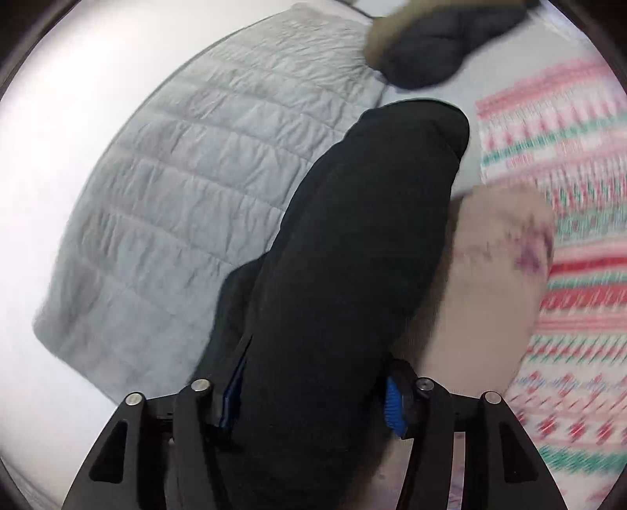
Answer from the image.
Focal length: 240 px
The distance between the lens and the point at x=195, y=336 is 39.2 centimeters.
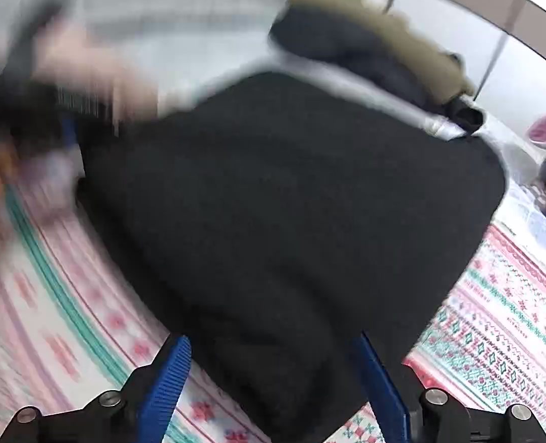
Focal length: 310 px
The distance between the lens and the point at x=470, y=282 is 28.3 centimeters.
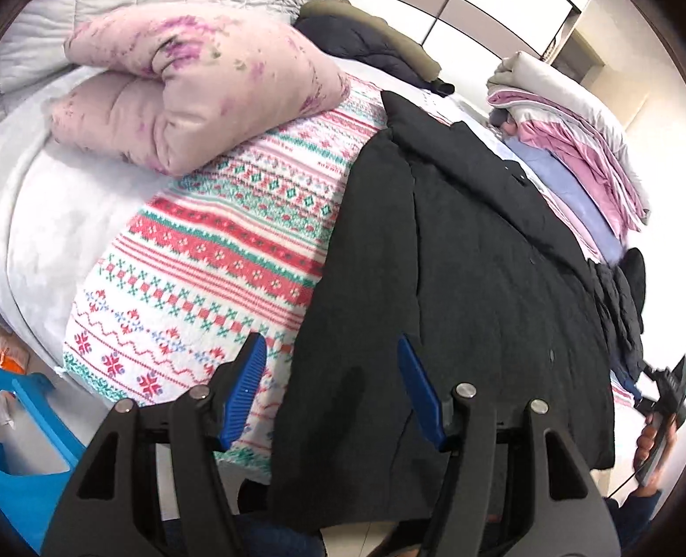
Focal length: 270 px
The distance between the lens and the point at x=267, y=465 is 12.5 centimeters.
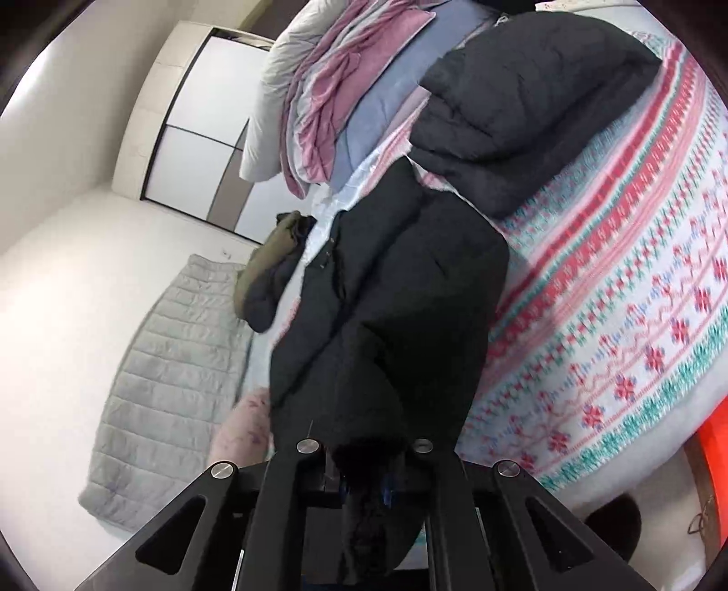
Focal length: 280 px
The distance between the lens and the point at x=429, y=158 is 35.2 centimeters.
